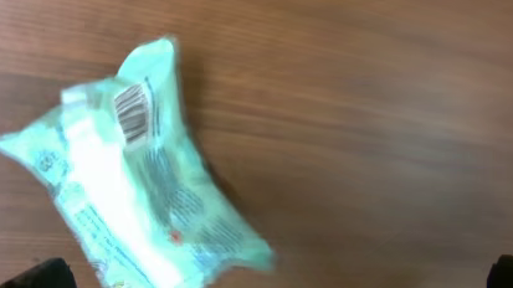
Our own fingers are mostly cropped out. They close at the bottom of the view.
Q1. How big is the gap between the gripper tips and the teal packet at (x=104, y=149)? Use mm.
A1. 98 millimeters

